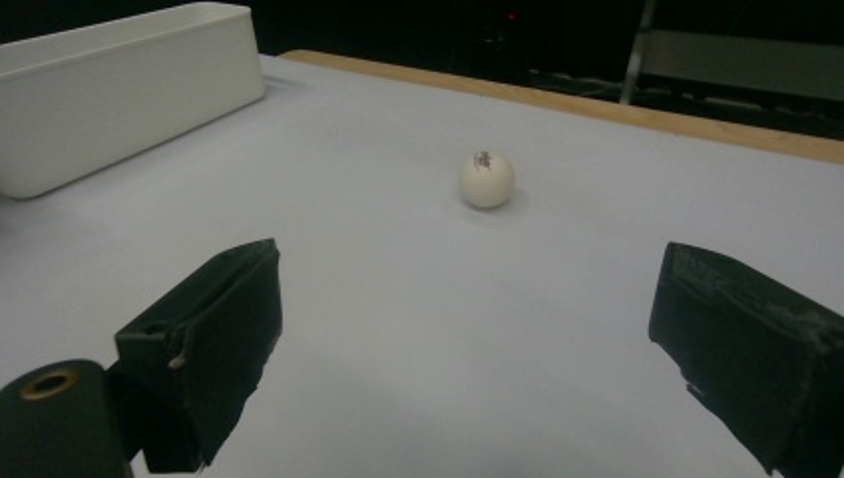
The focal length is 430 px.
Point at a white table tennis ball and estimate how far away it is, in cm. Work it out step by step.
Position in the image: (488, 178)
Endpoints: (487, 152), (487, 208)
Size in pixels = 208 − 152 = 56 px
Real size ≈ 3.9 cm
Depth = focal length × real size / size in pixels = 430 × 3.9 / 56 = 29.9 cm
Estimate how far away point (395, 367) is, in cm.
22.1
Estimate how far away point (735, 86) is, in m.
1.516
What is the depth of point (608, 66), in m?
1.952
